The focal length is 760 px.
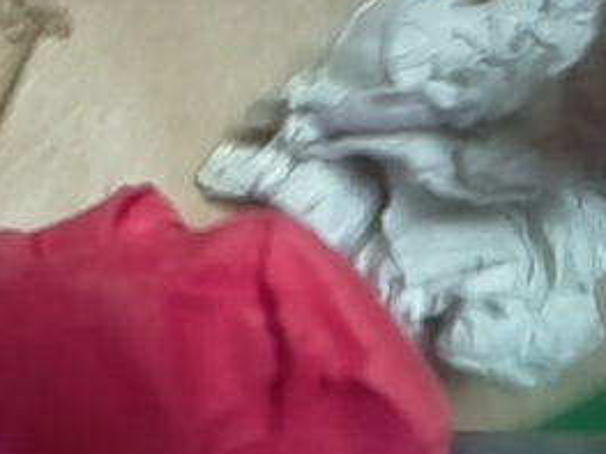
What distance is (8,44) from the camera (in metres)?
0.071

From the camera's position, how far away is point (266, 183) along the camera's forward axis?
73mm

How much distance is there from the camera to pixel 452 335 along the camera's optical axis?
0.228 ft

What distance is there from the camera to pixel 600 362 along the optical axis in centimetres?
9.1

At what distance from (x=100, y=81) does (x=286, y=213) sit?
0.023m

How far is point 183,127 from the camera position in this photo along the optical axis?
0.077 meters

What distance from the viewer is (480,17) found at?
2.68 inches

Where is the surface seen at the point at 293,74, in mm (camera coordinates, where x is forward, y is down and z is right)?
(82, -16, -1)

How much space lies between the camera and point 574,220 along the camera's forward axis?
0.072 m

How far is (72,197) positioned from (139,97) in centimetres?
1.2

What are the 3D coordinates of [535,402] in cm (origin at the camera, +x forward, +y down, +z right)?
(8.7, 1.9, 2.5)

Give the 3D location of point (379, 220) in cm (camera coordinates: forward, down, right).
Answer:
(7.2, -0.1, 0.7)

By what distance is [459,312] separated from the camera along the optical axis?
0.228 ft

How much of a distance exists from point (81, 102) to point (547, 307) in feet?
0.153

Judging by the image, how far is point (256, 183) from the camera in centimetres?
7.4

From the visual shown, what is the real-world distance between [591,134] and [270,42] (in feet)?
0.109

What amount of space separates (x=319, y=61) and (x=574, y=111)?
0.029m
